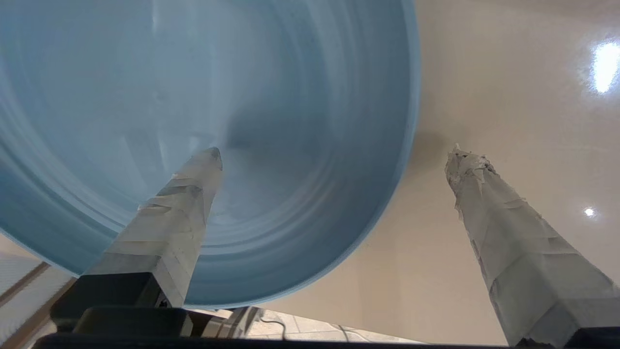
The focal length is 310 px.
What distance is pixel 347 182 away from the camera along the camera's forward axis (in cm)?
13.6

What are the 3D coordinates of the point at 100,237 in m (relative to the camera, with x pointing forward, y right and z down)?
(0.156, -0.107, 0.031)

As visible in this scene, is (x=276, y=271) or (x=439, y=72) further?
(x=276, y=271)

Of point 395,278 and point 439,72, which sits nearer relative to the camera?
point 439,72

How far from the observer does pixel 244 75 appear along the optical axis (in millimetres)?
136

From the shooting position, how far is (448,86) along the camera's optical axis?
12.1 centimetres

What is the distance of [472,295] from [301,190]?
113 millimetres

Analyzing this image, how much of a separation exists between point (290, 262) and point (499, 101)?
110 mm

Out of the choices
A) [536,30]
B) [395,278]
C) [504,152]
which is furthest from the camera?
[395,278]

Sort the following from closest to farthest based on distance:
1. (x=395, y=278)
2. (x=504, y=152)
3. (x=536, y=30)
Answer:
(x=536, y=30), (x=504, y=152), (x=395, y=278)

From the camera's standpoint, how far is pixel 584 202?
13.7 centimetres

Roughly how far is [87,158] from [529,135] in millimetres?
204

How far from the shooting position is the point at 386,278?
6.76 inches

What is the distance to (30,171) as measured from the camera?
146 mm

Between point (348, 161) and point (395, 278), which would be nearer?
point (348, 161)

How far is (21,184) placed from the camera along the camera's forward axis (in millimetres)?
145

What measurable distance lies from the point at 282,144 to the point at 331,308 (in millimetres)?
106

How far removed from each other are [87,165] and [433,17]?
17.1 cm

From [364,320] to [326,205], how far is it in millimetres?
93

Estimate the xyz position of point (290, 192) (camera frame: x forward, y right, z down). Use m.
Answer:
(0.149, -0.010, 0.008)

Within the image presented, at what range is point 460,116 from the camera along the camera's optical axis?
126 mm

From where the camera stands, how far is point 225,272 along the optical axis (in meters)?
0.154

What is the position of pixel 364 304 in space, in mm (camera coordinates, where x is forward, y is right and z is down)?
(183, 30, 76)
